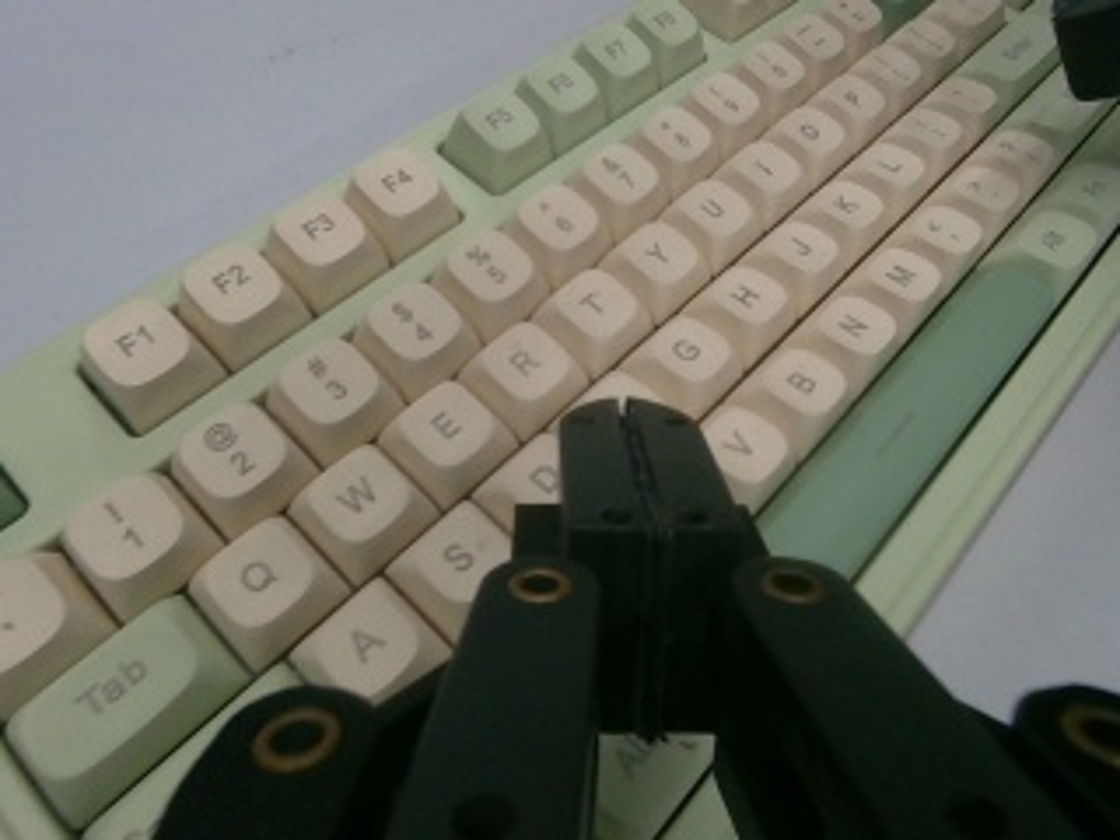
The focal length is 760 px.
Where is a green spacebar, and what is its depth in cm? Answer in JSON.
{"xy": [827, 519], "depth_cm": 12.7}
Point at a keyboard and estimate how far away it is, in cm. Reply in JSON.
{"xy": [729, 218], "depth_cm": 16.0}
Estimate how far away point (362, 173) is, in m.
0.149
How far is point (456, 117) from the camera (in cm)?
16.2
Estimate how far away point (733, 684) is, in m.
0.071
